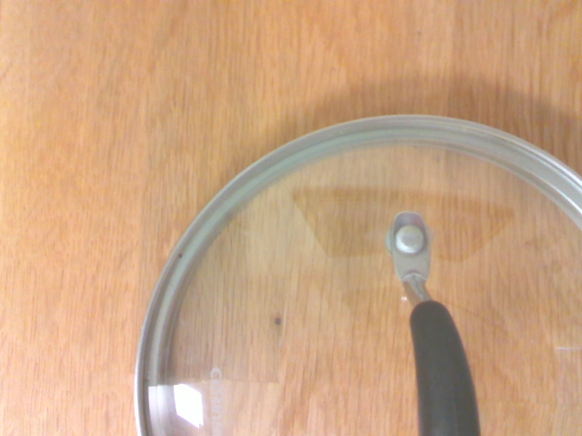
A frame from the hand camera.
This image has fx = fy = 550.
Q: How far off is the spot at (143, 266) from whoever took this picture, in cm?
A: 19.1 cm
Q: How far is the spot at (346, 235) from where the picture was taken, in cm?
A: 18.8 cm
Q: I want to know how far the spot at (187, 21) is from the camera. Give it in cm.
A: 18.9 cm
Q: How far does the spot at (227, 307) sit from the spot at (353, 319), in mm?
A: 43 mm
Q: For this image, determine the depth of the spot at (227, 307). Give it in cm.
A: 18.8 cm
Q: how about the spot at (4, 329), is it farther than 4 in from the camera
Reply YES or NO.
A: YES
